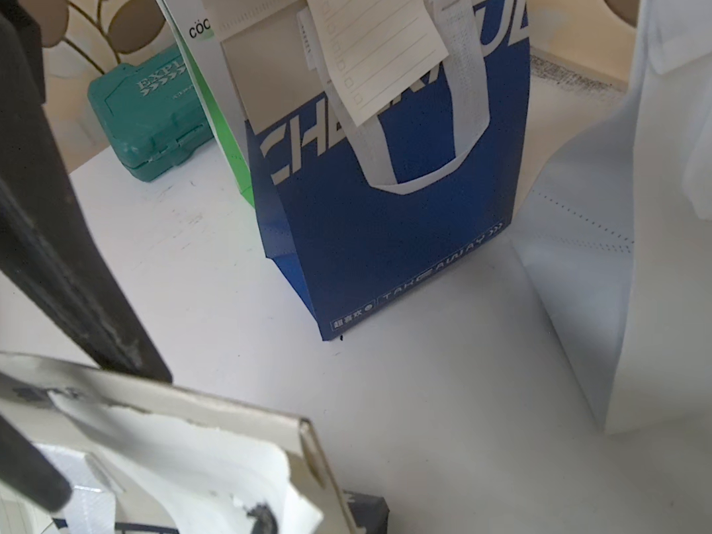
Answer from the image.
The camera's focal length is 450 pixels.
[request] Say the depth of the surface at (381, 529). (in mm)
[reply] 286 mm
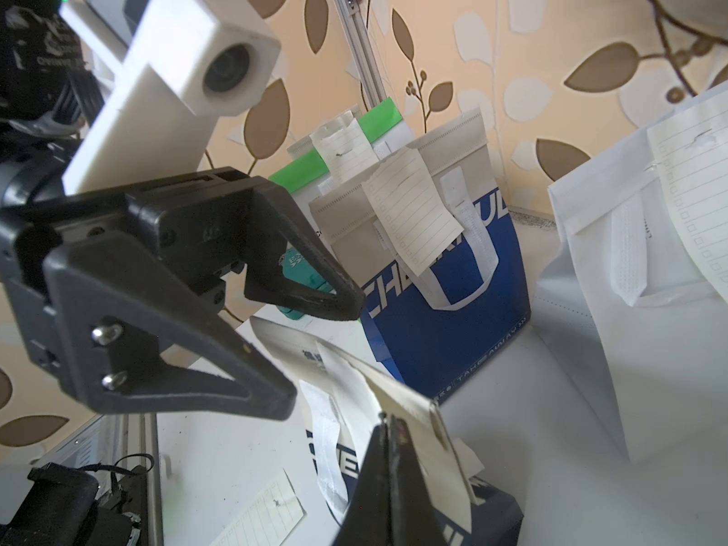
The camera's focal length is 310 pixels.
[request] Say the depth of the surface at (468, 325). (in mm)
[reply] 345 mm
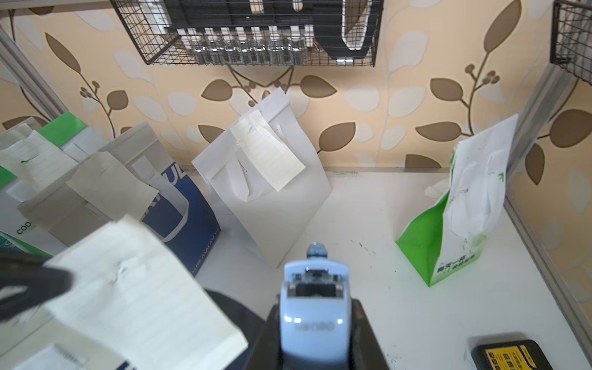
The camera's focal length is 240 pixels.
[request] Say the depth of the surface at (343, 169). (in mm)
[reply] 681 mm
